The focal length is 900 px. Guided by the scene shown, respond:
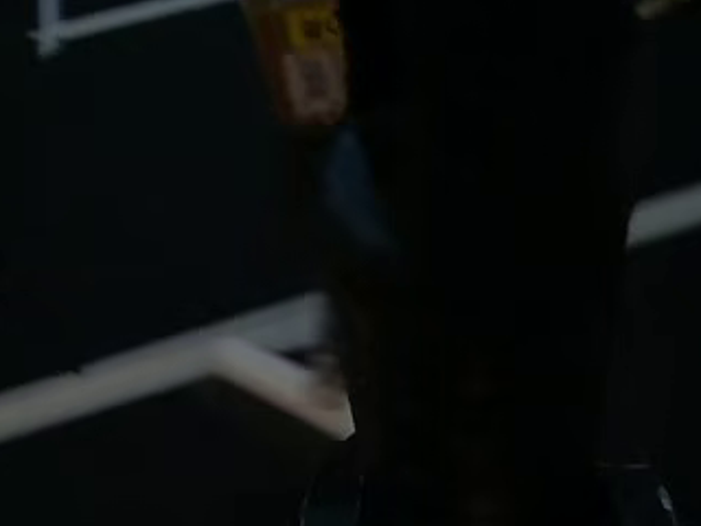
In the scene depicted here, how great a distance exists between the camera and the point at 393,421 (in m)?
0.075

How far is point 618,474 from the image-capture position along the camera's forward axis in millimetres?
94

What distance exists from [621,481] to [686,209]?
0.925 meters

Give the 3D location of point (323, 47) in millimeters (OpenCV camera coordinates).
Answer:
(-31, -245, 1027)

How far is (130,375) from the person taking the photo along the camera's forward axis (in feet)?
3.007

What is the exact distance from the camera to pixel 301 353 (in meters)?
0.907

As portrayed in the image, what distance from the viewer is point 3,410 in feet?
3.001

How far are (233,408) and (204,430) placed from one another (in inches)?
1.36

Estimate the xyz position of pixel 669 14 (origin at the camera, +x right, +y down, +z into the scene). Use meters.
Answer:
(0.415, -0.323, 1.154)

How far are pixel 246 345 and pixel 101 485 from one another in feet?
0.643

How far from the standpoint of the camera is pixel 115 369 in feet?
3.035

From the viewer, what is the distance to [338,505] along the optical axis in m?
0.086

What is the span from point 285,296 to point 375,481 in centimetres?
87.3

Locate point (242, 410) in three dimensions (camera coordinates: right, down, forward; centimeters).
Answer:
(-10.6, 14.5, 87.4)

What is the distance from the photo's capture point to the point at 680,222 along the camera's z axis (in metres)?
0.940

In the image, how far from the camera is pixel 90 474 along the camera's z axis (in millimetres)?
854
